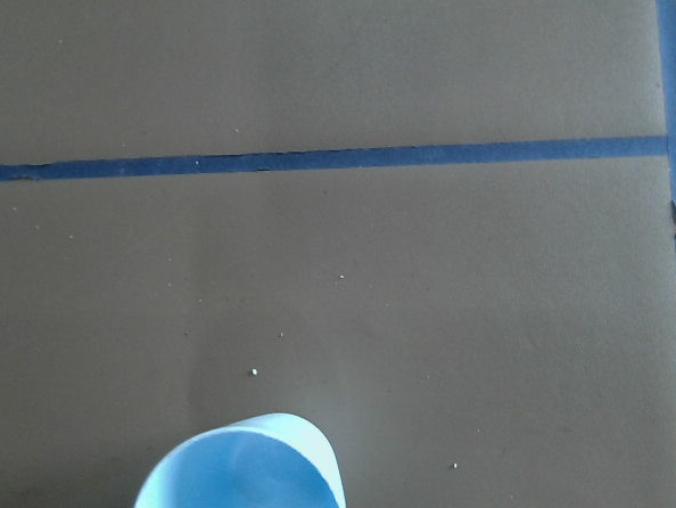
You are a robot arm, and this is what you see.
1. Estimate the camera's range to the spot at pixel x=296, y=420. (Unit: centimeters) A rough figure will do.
Its depth is about 25 centimeters.
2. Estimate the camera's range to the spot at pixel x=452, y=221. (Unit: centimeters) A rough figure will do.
Its depth is about 27 centimeters.
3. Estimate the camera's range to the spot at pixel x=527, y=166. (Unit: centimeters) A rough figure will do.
Its depth is about 27 centimeters.
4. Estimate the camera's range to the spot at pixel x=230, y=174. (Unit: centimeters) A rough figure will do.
Its depth is about 28 centimeters.
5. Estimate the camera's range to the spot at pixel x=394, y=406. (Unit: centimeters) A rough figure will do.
Its depth is about 26 centimeters.
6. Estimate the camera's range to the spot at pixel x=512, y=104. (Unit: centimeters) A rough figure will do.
Its depth is about 27 centimeters.
